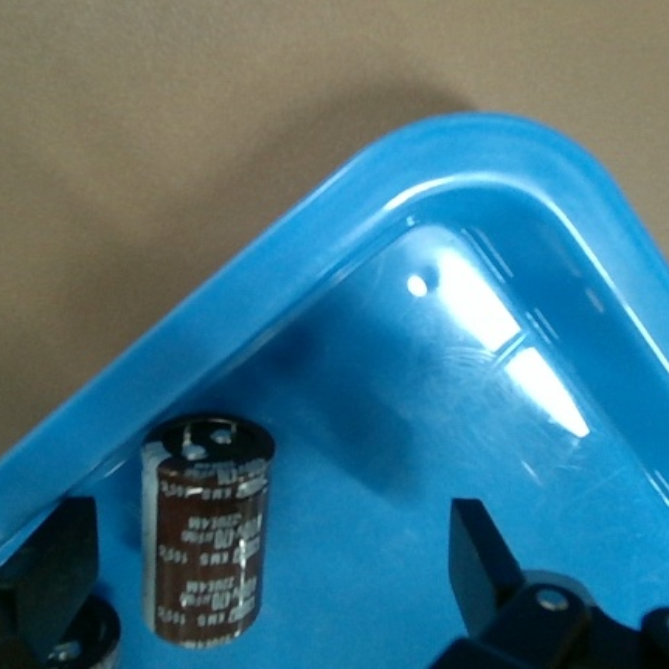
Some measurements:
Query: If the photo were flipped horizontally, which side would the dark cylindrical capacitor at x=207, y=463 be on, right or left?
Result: right
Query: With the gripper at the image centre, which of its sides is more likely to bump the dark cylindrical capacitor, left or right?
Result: left
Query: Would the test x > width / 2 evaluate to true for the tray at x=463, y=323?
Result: yes
